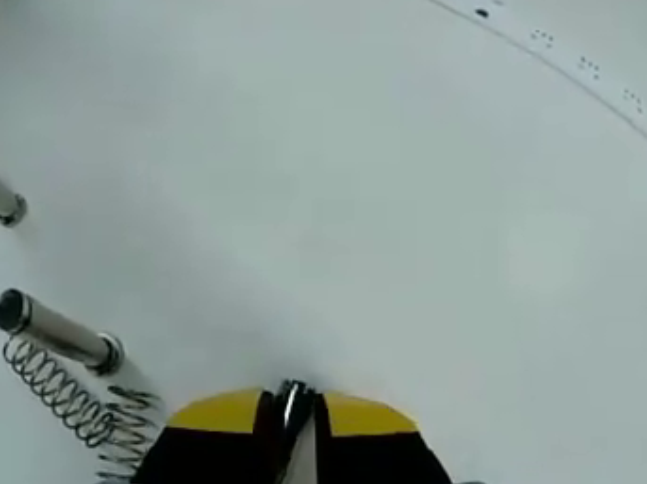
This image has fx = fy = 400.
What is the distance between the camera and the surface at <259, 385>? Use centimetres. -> 12.8 cm
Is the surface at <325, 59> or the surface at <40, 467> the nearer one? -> the surface at <40, 467>
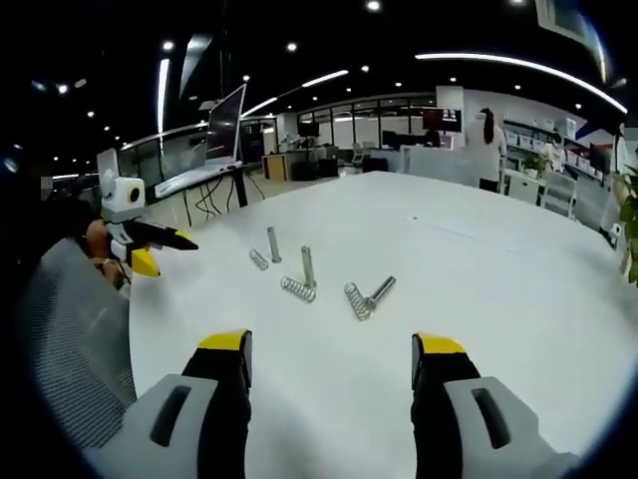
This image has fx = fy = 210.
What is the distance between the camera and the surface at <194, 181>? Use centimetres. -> 45.4 cm
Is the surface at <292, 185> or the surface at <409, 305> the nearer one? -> the surface at <409, 305>
